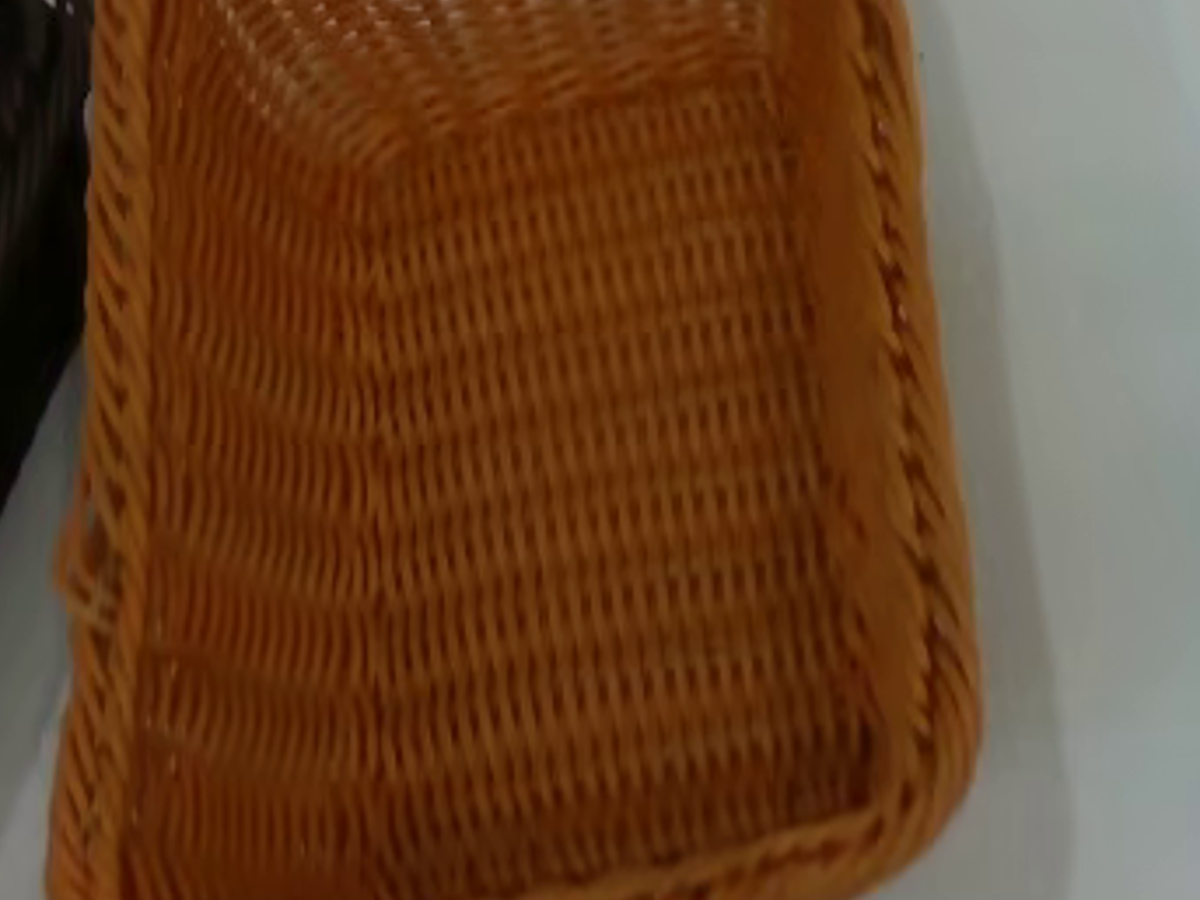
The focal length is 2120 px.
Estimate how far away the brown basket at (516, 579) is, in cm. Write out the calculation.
Physical size ≈ 19.7 cm
Edge pixels: (94, 378), (940, 358)
Apparent size = sqrt((940 - 94)^2 + (378 - 358)^2) = 846 px
Depth = focal length * physical size / apparent size = 2120 * 19.7 / 846 = 49.4 cm
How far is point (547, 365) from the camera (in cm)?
56.1
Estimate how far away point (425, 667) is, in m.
0.53
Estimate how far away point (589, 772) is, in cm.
50.1
